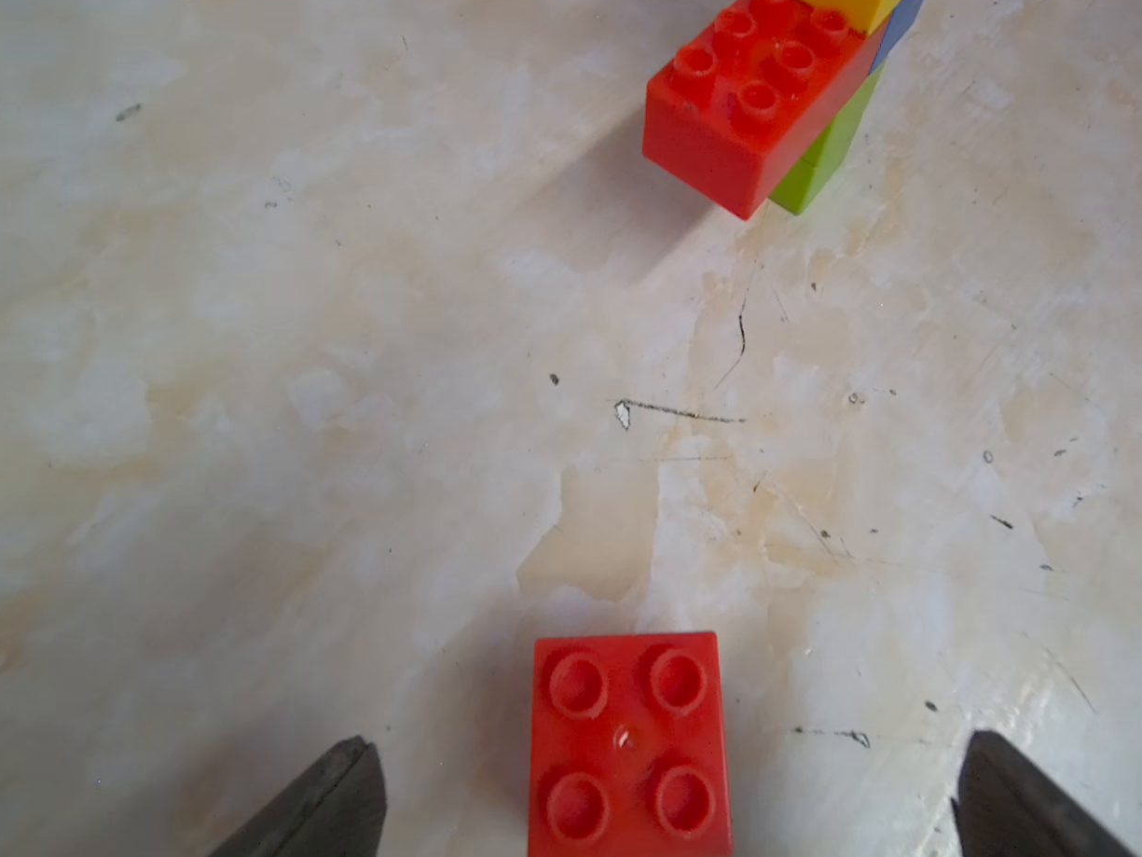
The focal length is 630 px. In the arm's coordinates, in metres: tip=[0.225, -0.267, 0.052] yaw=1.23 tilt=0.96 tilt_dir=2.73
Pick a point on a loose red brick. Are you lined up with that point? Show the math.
Loose red brick: at (629, 752)
Going straight down, the gripper lands at: (657, 775)
Error right in the image ~ -0.004 m
Error up in the image ~ 0.004 m
Image right, in the arm's axes = (cos(yaw), sin(yaw)) = (cos(1.23), sin(1.23)) = (0.334, 0.942)
Image up, in the arm's axes = (-sin(yaw), cos(yaw)) = (-0.942, 0.334)
Move = error right * image right + error up * image up = -0.004 * (0.334, 0.942) + 0.004 * (-0.942, 0.334) = (-0.005, -0.002) m
Target = tip + move = (0.225, -0.267) + (-0.005, -0.002) = (0.220, -0.269) m
Length of the move = sqrt((-0.005)**2 + (-0.002)**2) = 0.005 m
Lined up (within 0.02 m)? 0.005 < 0.02, so yes
